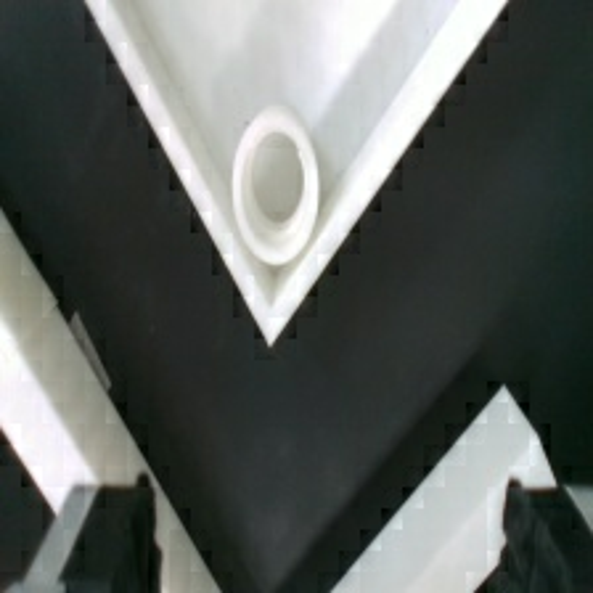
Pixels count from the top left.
### Tell me how far into the scene the white board near <371, 80> sits, measured from the camera. Give it in m. Leave out the unit.
0.194

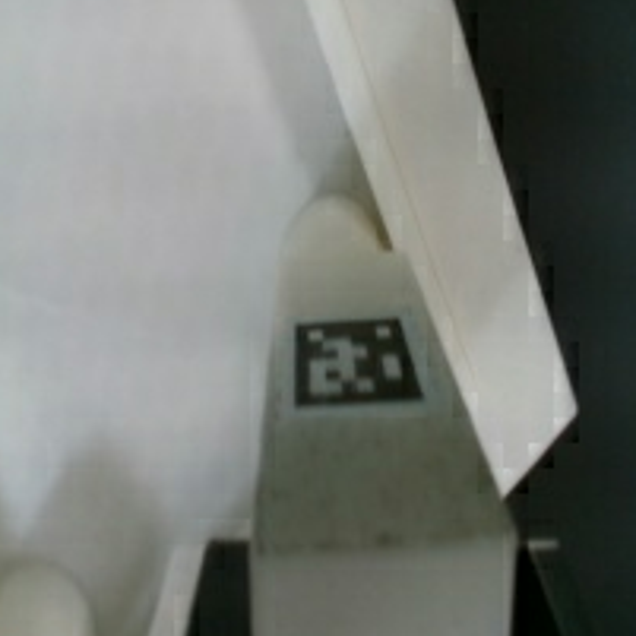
### Tell me how far into the scene the leg near <460, 238> sits, measured from the camera. Give it in m. Leave out the unit.
0.121

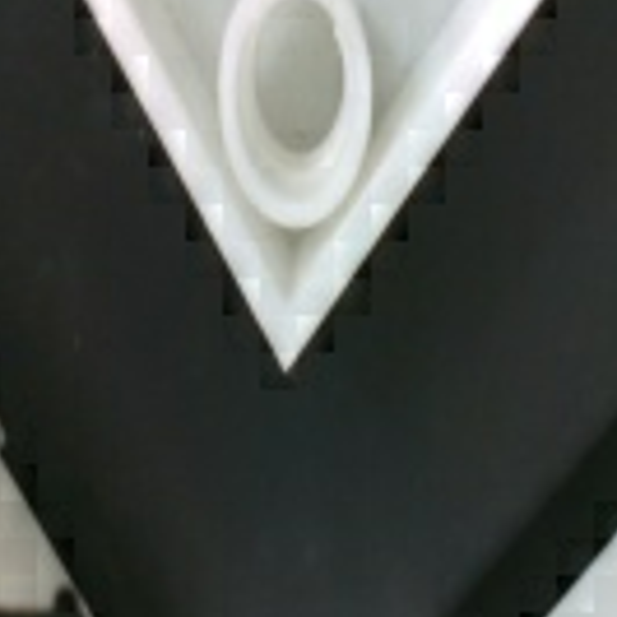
### Tell me how far into the scene the round socket near <294, 76> sits, measured from the camera. Give it in m. Leave out the unit.
0.197

